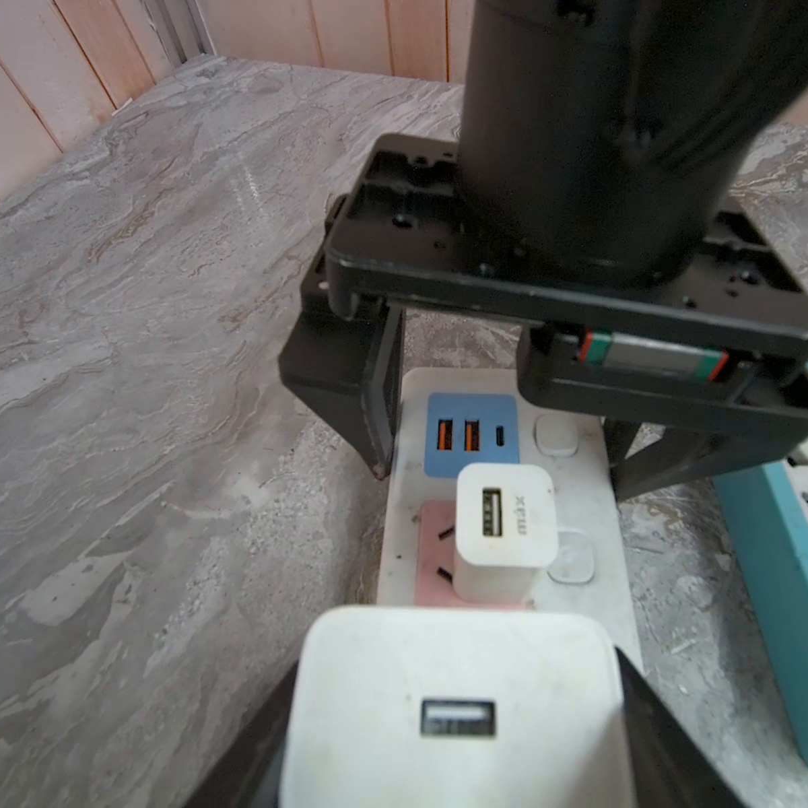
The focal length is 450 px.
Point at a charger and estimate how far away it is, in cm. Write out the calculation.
Pixel: (505, 512)
Edges: (454, 531), (557, 535)
Apparent size = √((557 - 454)² + (535 - 531)²) = 103 px
True size ≈ 2.6 cm
Distance from the camera = focal length × true size / apparent size = 450 × 2.6 / 103 = 11.4 cm
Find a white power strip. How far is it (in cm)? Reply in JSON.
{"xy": [599, 598], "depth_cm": 14.4}
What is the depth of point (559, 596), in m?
0.14
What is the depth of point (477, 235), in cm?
9.4
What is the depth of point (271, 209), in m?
0.29
